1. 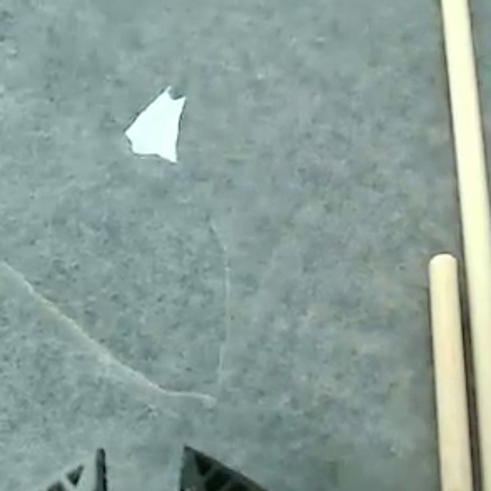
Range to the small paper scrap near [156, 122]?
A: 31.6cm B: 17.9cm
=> B
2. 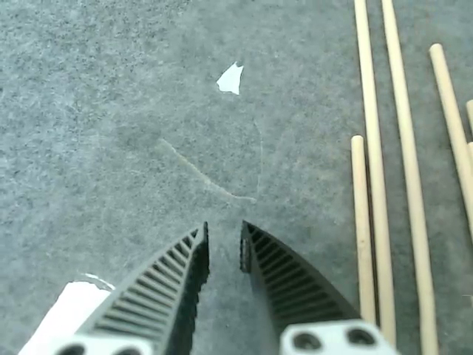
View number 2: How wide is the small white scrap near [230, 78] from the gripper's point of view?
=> 1.1cm
